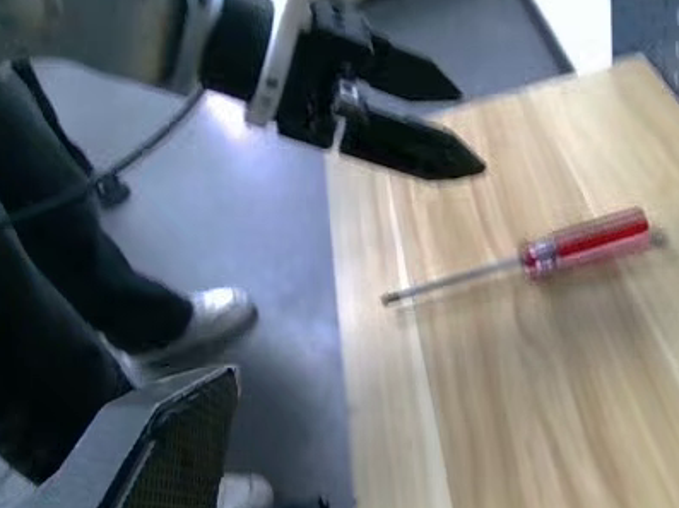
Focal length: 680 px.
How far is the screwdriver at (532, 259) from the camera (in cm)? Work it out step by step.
Physical size: about 18.1 cm
Opposite edges: (386, 305), (648, 224)
Size in the image = sqrt((648 - 386)^2 + (305 - 224)^2) = 274 px
Distance = focal length * physical size / size in the image = 680 * 18.1 / 274 = 44.9 cm
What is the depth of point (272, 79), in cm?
30.8
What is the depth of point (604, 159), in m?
0.505
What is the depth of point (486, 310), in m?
0.441
